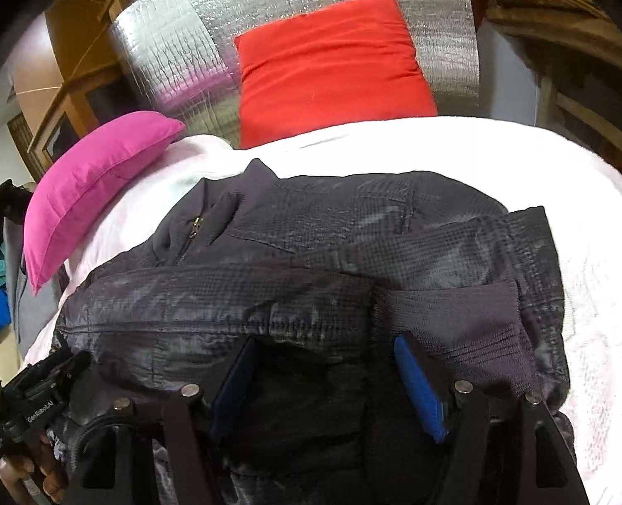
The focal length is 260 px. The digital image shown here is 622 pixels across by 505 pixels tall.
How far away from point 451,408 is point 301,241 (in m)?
0.134

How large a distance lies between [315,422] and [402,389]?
0.126ft

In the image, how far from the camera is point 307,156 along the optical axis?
30.2 cm

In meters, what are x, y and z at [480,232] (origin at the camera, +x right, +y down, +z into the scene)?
(0.088, -0.012, 0.112)

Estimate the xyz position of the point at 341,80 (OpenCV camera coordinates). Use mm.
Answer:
(53, -321, 393)

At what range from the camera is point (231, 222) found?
0.730 ft

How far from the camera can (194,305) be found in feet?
0.384

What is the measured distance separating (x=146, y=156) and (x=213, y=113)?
19.19 inches

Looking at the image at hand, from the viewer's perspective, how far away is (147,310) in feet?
0.410

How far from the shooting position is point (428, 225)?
0.434 ft

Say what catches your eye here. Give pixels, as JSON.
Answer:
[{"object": "jacket", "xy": [318, 248]}]

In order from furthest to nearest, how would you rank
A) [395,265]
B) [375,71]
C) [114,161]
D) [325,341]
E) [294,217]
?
[375,71] → [114,161] → [294,217] → [395,265] → [325,341]

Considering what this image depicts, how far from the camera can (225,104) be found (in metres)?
0.654

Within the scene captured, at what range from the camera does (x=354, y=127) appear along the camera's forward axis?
332 millimetres

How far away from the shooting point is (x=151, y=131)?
0.284 meters

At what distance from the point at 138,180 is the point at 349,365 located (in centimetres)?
41.9

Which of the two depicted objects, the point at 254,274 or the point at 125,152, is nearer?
the point at 254,274

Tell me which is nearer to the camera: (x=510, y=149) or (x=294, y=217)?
(x=294, y=217)
